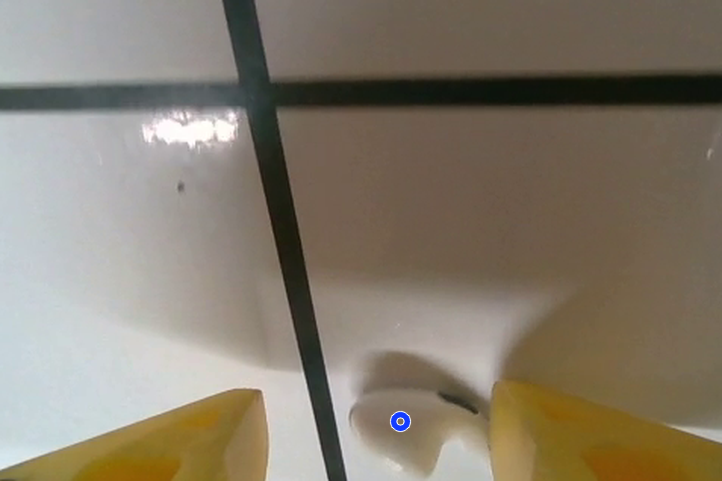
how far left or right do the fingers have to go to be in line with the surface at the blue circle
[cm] 0.4 cm right
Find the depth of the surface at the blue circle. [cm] 9.7 cm
